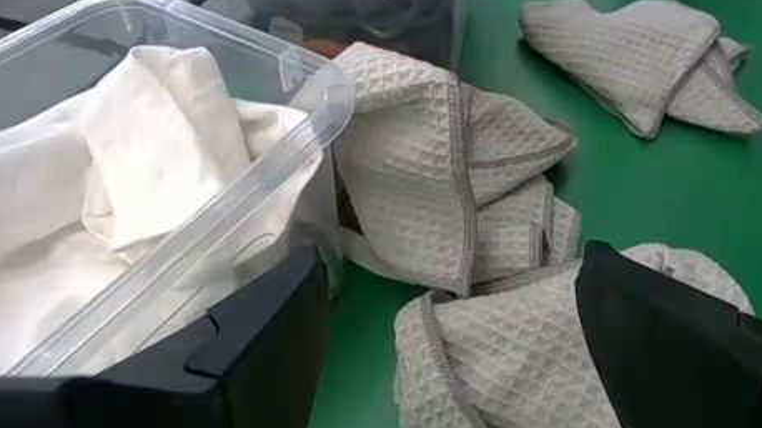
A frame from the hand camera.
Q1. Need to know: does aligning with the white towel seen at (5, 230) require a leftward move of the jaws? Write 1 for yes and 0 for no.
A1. 1

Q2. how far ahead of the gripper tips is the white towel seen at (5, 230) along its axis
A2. It's 12.8 centimetres.

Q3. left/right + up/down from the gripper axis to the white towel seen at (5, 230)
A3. Move the gripper 19.5 centimetres left and 5.3 centimetres down.

